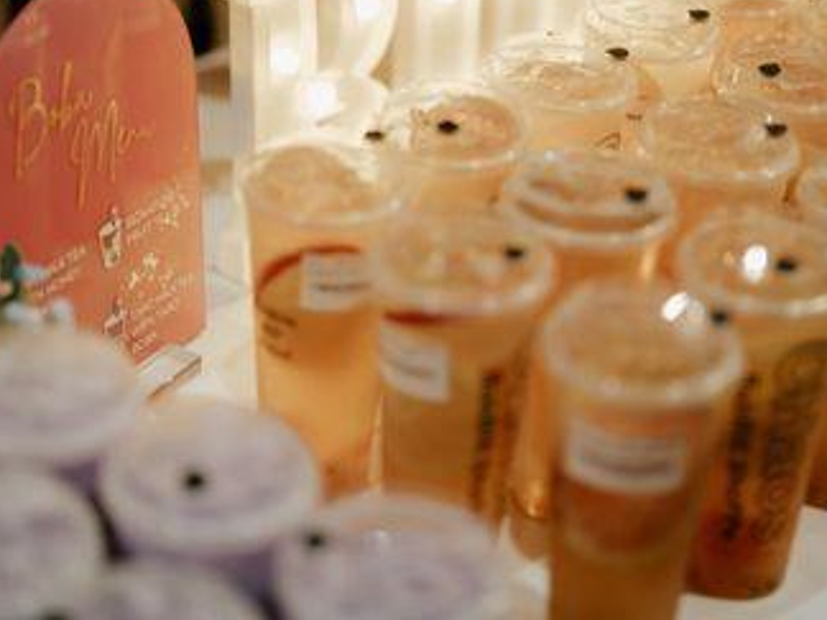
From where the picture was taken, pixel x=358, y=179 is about 1.36 metres away.
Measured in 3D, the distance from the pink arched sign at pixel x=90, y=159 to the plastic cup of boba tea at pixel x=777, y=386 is 0.41 metres.
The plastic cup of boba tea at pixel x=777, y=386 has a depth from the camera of 1.28 metres.
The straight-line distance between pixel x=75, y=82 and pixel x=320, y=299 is 0.20 metres.
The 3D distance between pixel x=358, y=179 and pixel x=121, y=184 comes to 0.17 metres.
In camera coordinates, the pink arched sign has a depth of 1.44 metres.
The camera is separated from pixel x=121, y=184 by 1.46 metres.
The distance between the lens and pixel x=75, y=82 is 1.41 metres.
